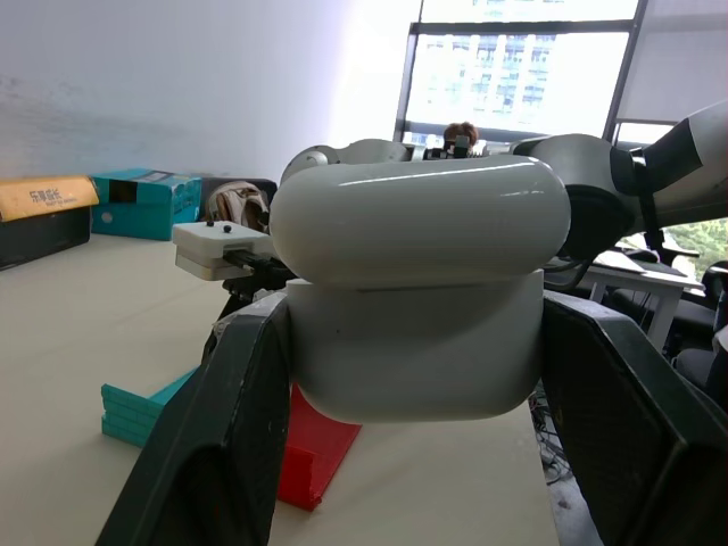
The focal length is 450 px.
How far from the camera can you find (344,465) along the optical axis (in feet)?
0.95

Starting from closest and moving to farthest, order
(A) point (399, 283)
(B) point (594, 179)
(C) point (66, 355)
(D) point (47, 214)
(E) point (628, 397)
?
(E) point (628, 397), (A) point (399, 283), (B) point (594, 179), (C) point (66, 355), (D) point (47, 214)

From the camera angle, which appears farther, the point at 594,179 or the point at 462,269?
the point at 594,179

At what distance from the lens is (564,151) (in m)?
0.30

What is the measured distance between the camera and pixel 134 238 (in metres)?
0.79

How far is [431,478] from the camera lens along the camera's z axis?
11.32 inches

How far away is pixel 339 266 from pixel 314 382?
0.087ft

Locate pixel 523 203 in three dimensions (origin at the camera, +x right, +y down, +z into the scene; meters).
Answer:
(0.028, -0.013, 0.072)

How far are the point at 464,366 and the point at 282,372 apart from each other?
3.5cm

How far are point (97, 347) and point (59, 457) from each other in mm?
150

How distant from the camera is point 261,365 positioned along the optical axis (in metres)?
0.07

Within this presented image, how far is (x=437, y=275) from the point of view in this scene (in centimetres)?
7.9

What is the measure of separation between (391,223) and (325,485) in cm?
23.5

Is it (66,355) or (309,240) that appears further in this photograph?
(66,355)

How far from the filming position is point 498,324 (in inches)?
3.33

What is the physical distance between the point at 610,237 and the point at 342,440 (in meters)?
0.23

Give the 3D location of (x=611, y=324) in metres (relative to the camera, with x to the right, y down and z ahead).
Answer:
(0.042, 0.007, 0.071)

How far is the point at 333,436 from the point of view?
31.3cm

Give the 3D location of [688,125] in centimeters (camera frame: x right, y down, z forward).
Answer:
(21.1, -9.8, 27.4)

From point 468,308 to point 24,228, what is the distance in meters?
0.67

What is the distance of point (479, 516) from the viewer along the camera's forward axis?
0.26m

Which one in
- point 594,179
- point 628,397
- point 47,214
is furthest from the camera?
point 47,214
